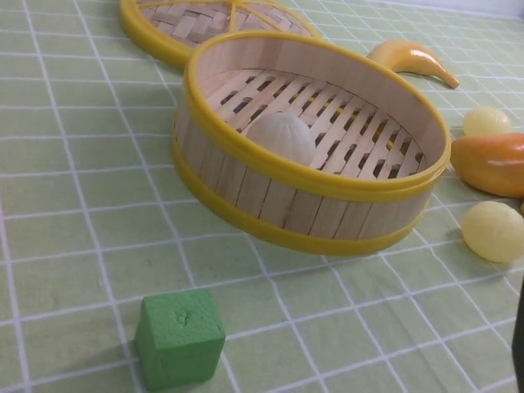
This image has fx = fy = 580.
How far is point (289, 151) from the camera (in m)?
0.40
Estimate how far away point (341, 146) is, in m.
0.48
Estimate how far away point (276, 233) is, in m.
0.39
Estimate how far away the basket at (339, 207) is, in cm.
41.0
